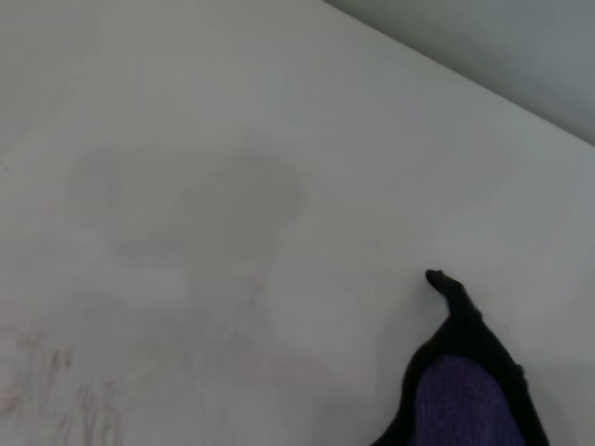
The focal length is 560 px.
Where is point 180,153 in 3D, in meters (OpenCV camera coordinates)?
(-0.066, -0.038, 0.301)

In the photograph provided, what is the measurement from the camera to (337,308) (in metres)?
0.268

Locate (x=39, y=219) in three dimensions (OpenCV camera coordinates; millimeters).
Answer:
(-128, -2, 276)

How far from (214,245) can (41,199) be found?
0.089m

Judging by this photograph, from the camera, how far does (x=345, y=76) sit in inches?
13.38

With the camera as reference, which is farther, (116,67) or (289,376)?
(116,67)

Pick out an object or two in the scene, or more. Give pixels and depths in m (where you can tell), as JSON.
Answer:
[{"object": "white table", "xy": [233, 139], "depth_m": 0.308}, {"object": "purple rag", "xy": [460, 400]}]

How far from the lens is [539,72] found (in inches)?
12.75

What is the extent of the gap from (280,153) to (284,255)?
0.061 meters

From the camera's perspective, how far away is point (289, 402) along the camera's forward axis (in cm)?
24.6

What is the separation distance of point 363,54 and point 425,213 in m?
0.115

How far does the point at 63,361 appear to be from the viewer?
9.64 inches

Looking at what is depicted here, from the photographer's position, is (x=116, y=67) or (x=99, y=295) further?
(x=116, y=67)

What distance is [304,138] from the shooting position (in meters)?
0.314

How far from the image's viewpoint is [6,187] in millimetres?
283

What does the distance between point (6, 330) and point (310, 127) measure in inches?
7.15

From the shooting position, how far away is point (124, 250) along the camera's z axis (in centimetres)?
27.1
